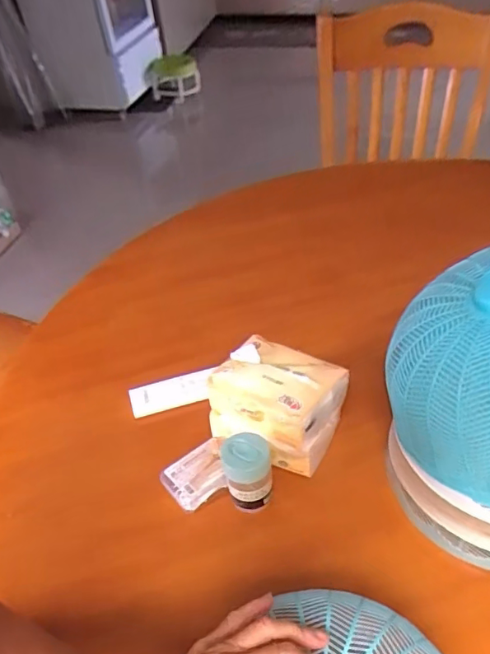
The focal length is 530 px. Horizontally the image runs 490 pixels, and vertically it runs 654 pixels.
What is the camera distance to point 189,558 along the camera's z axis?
0.50 metres

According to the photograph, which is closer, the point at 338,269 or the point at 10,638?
the point at 10,638

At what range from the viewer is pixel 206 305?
2.693 ft

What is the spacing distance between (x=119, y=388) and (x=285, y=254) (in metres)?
0.36

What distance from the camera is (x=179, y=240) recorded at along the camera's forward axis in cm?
95.3

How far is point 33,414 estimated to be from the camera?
2.273 feet

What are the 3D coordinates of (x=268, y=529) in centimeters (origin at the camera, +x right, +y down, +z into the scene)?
(2.5, 21.1, 50.9)

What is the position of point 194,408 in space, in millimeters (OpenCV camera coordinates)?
(-61, 109, 658)

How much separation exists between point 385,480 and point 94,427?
0.36m

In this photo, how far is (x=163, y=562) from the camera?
0.50 m

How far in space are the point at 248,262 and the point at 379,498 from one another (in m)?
0.49

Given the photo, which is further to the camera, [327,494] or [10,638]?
[327,494]

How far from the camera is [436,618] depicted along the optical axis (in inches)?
16.40

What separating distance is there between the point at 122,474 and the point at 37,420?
6.49 inches

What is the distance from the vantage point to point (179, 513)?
0.53 metres

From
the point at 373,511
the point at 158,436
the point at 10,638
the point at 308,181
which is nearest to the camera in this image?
the point at 10,638

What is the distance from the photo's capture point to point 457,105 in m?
1.36

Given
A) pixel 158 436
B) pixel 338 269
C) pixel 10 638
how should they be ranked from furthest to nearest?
1. pixel 338 269
2. pixel 158 436
3. pixel 10 638

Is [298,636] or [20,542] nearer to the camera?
[298,636]

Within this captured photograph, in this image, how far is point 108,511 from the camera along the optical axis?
550mm

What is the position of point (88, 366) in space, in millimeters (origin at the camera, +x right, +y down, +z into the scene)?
(-213, 65, 748)

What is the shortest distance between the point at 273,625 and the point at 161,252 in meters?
0.70

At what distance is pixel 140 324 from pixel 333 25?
902 mm
